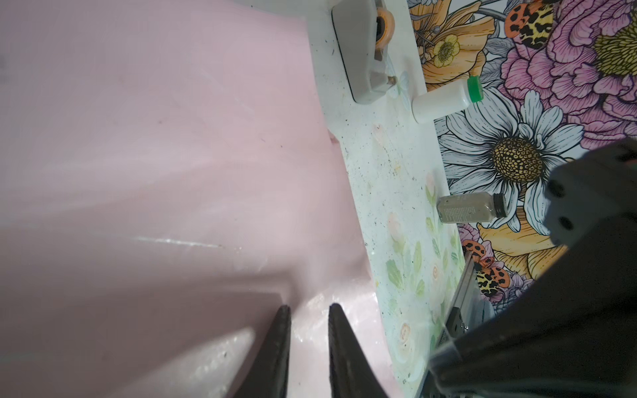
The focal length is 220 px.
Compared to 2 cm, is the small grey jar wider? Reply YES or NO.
YES
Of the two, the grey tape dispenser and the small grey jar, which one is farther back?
small grey jar
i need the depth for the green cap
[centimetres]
37.6
